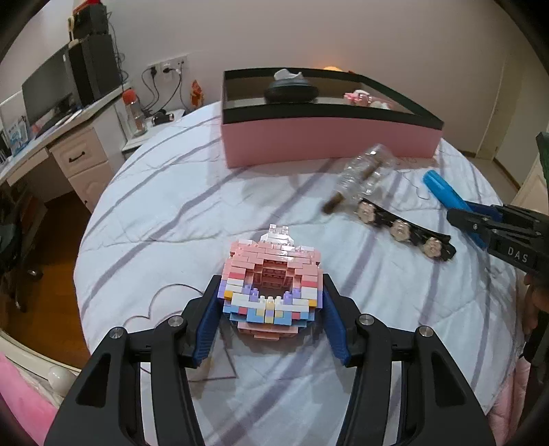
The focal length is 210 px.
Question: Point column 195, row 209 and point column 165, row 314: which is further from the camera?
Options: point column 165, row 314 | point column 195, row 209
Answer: point column 195, row 209

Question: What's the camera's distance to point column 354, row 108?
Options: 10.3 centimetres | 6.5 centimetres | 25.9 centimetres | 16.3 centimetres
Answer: 16.3 centimetres

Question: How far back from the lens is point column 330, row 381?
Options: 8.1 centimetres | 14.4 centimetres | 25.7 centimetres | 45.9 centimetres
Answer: 8.1 centimetres

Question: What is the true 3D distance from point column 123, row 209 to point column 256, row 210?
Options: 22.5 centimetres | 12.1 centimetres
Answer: 12.1 centimetres

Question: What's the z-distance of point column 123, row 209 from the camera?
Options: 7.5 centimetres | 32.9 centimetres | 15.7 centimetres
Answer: 15.7 centimetres

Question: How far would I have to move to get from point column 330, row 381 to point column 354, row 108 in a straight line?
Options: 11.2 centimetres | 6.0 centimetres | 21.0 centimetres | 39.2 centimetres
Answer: 21.0 centimetres

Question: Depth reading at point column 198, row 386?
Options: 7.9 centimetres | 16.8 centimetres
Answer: 7.9 centimetres

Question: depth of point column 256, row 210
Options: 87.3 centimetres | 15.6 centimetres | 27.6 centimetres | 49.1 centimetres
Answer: 15.6 centimetres

